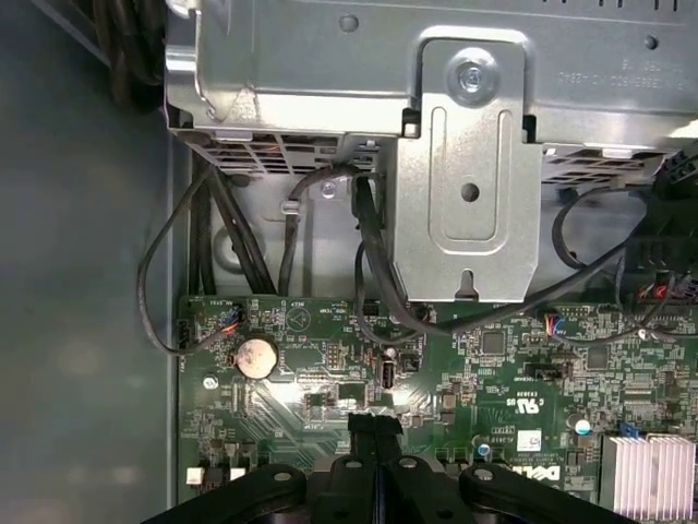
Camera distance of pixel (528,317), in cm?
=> 23.0 centimeters.
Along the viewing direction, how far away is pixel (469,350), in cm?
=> Pixel (469,350) sits about 22.9 centimeters away.
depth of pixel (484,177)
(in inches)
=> 5.5 inches.
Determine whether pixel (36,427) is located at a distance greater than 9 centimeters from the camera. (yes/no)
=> Yes
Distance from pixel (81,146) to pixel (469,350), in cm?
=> approx 19.4 centimeters
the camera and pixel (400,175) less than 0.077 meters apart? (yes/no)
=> No
